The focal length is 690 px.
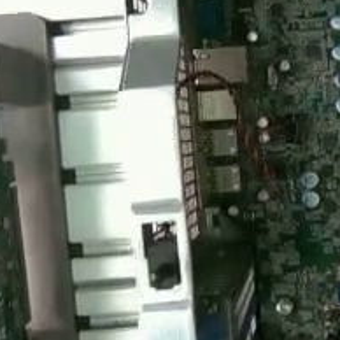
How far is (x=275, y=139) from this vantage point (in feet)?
1.13

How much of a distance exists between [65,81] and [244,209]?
0.12 meters

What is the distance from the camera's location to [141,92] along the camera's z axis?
0.21 meters

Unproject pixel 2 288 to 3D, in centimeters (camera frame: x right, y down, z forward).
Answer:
(-7.7, 5.6, 35.6)

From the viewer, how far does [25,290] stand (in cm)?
37.9

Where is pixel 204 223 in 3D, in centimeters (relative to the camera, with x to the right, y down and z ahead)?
(1.7, 2.5, 32.6)

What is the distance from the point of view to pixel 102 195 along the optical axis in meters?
0.39

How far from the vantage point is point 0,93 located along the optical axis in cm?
35.4

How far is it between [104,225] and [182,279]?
18.3 centimetres

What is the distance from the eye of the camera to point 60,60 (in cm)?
38.8

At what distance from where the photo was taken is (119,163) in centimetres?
38.4

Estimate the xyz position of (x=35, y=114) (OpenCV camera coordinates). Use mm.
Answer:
(-68, -29, 388)

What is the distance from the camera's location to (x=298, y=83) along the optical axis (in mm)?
344

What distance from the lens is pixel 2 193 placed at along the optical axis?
1.186 feet
